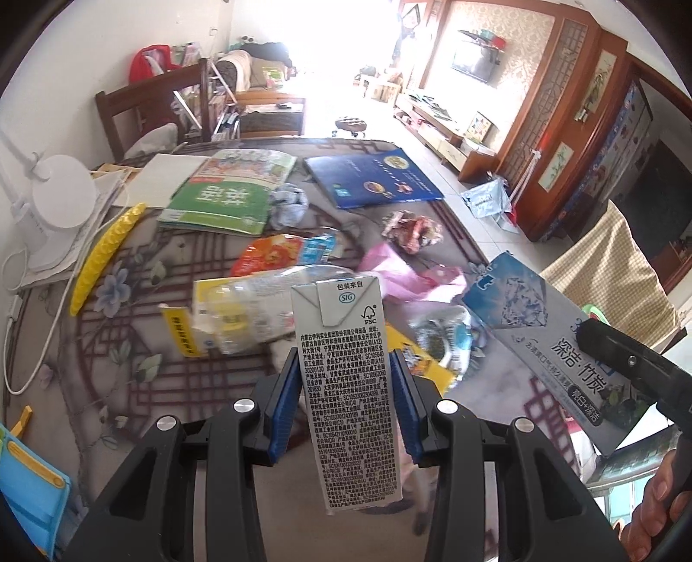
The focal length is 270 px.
Prompt: Tell which is farther away: the blue folder at column 376, row 177 or the crumpled wrapper at column 413, row 227.
[A] the crumpled wrapper
[B] the blue folder
Response: B

Prompt: what is distance of the green book at column 225, row 195 to the camera
[A] 0.269 m
[B] 0.390 m
Response: B

Prompt: what's the real distance the surface at column 382, row 186 to the white milk carton at column 346, row 389
[A] 0.463 m
[B] 0.781 m
Response: A

Prompt: Please determine how far apart the surface at column 344, row 325 and the orange snack wrapper at column 277, row 255 are.
[A] 0.118 m
[B] 0.196 m
Response: B

